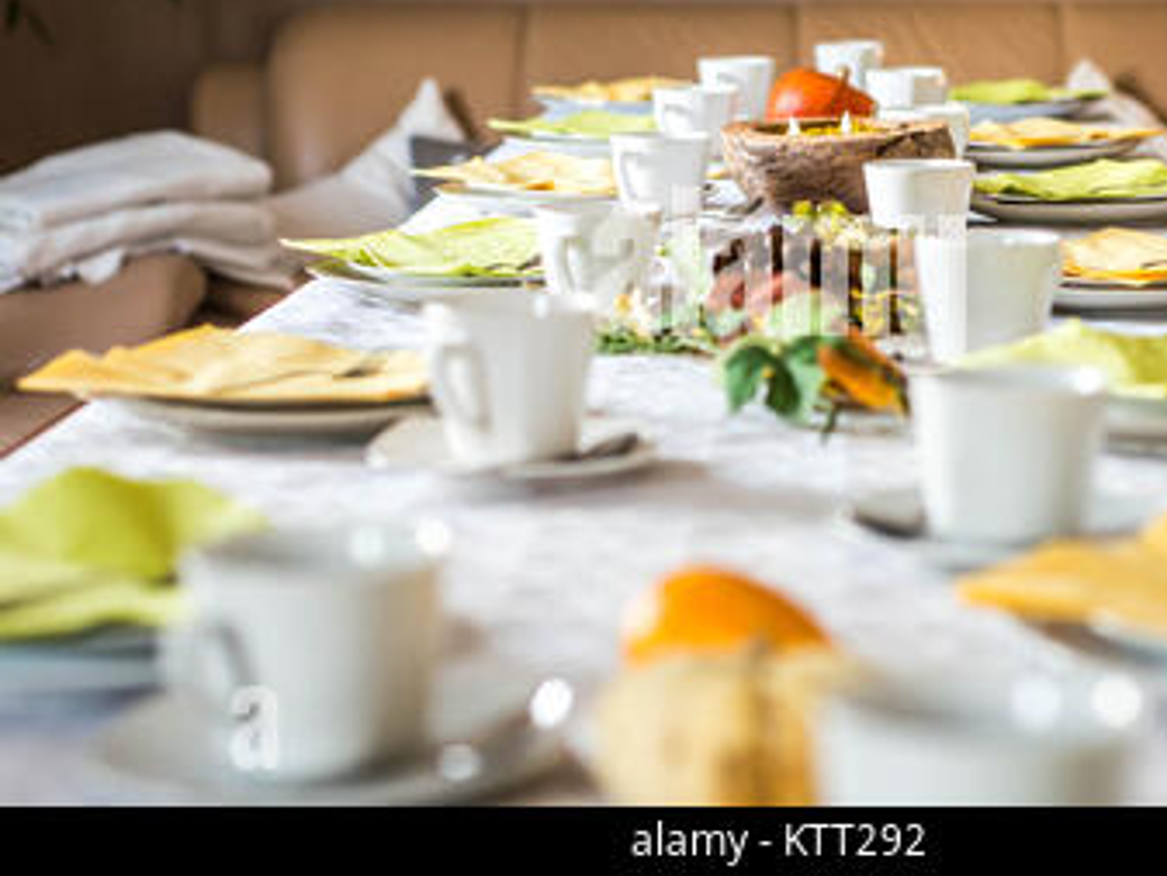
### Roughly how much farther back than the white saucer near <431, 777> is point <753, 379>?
around 9.0 inches

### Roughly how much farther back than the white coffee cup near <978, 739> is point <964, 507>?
around 6.8 inches

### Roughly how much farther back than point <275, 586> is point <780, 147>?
around 23.5 inches

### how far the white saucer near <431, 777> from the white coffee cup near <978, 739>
around 7.2 inches

